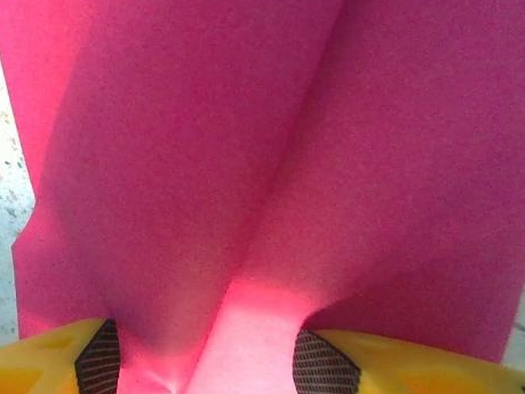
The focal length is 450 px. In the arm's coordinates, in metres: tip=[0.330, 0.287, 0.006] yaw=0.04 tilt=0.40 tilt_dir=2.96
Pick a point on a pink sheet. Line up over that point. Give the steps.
Pink sheet: at (372, 198)
Spot straight below the gripper: (219, 335)
Offset right in the picture ≈ 0.026 m
Offset up in the picture ≈ 0.036 m
Picture right, in the arm's axes = (cos(yaw), sin(yaw)) = (cos(0.04), sin(0.04)) = (0.999, 0.040)
Picture up, in the arm's axes = (-sin(yaw), cos(yaw)) = (-0.040, 0.999)
Move = offset right × picture right + offset up × picture up = 0.026 × (0.999, 0.040) + 0.036 × (-0.040, 0.999) = (0.025, 0.037) m
Goal = tip + move = (0.330, 0.287) + (0.025, 0.037) = (0.355, 0.324) m
Distance to move = √(0.025² + 0.037²) = 0.045 m
Lined up to begin with (within 0.02 m)? 0.045 ≥ 0.02, so no
